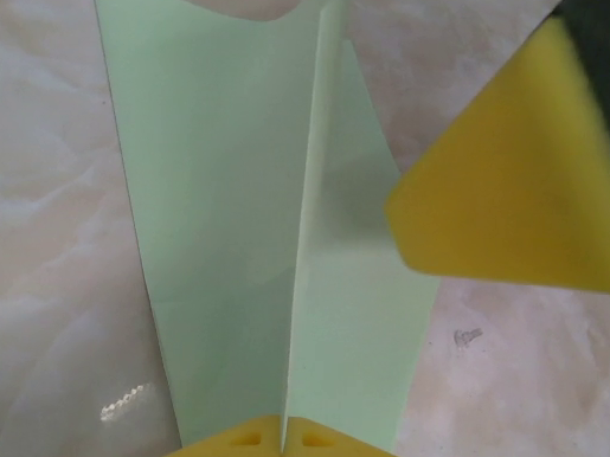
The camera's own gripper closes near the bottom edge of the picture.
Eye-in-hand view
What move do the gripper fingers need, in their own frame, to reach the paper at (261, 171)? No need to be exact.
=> About 7 millimetres to the left, 37 millimetres up and 69 millimetres forward.
